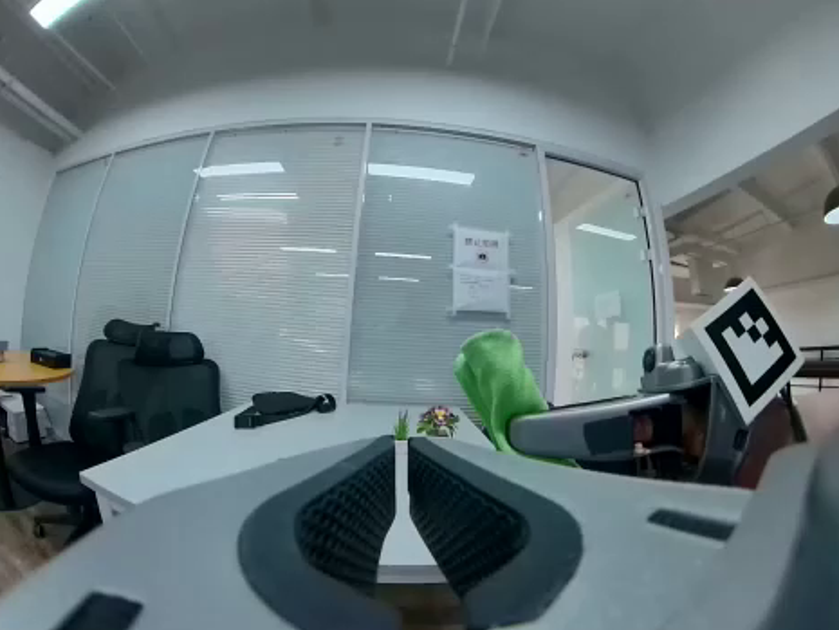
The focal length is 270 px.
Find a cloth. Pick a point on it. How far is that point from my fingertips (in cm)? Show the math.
Where the fingertips would meet: at (417, 431), depth ~ 11.0 cm
Cloth: at (495, 383), depth ~ 17.4 cm
Forward = object depth - fingertip depth = 17.4 - 11.0 = 6.4 cm
Right of the fingertips ~ 5.7 cm
Down from the fingertips ~ -0.1 cm
Total distance = sqrt(forward**2 + right**2 + down**2) = sqrt(6.4**2 + 5.7**2 + (-0.1)**2) = 8.6 cm
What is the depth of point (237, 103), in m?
1.47
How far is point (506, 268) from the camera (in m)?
1.42
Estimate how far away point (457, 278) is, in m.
1.40
